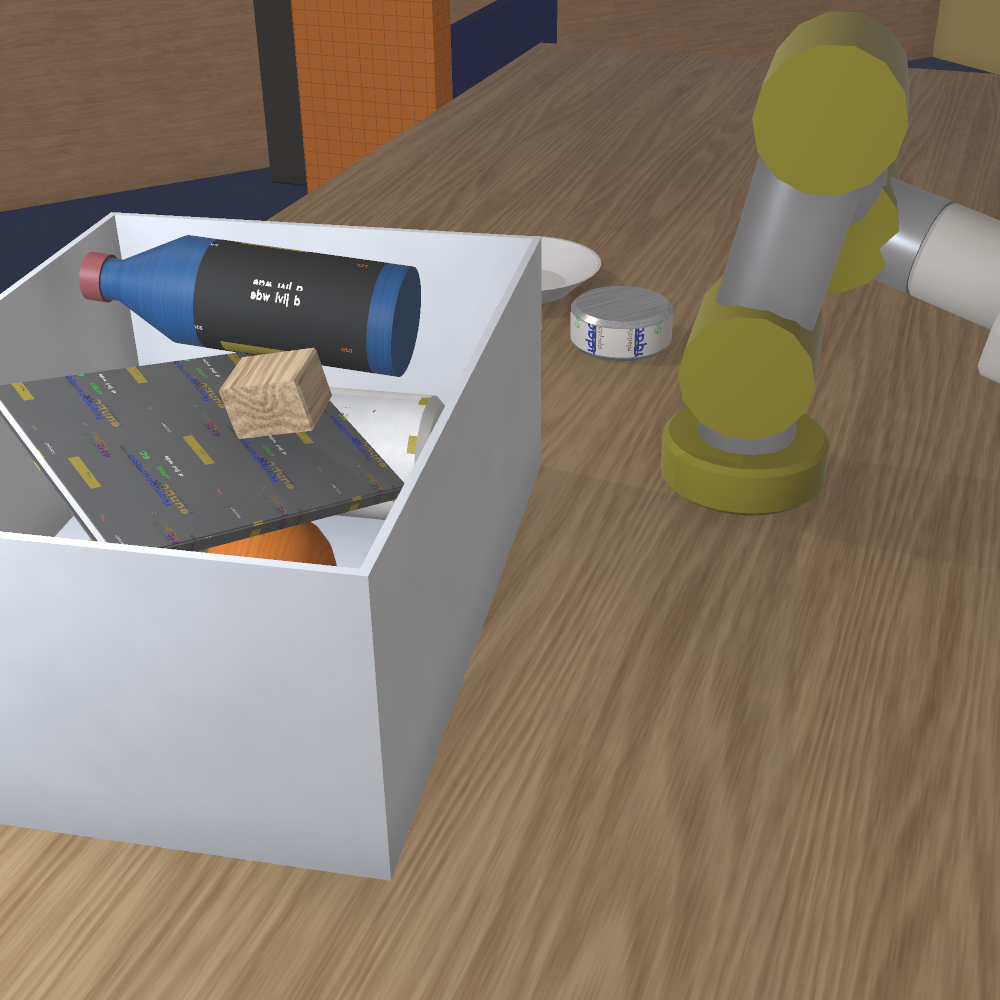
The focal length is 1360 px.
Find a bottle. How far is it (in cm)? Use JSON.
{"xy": [267, 300], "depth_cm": 80.2}
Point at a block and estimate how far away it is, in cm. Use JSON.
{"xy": [276, 393], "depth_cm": 75.0}
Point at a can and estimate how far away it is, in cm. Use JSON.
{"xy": [621, 323], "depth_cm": 109.8}
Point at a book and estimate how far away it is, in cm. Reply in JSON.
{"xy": [185, 457], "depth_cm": 74.2}
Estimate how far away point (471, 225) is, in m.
1.405
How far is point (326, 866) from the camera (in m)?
0.635
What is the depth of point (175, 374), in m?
0.793
